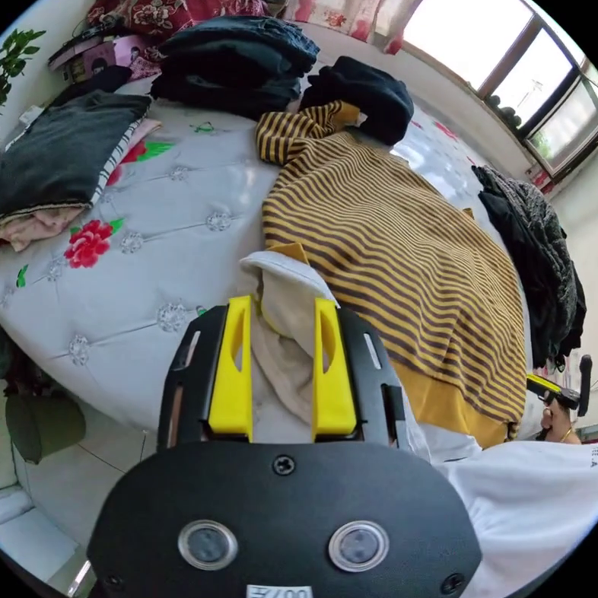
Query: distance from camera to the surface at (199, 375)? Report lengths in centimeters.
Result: 7.4 cm
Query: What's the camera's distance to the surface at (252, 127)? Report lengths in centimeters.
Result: 38.3 cm
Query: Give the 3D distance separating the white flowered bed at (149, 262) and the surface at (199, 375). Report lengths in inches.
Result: 8.8 in
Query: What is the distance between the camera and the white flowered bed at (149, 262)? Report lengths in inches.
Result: 8.9 in
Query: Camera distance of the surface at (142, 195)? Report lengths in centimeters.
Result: 25.3 cm
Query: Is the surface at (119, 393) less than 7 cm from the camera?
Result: no
